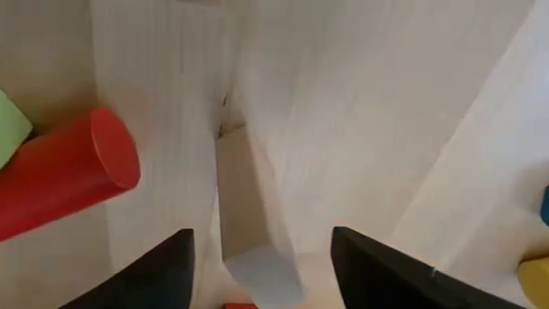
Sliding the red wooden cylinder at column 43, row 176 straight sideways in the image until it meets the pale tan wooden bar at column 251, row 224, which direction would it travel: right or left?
right
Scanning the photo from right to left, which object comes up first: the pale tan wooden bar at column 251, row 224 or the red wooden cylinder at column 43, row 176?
the pale tan wooden bar
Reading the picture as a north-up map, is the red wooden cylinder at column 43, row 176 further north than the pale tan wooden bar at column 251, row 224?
yes
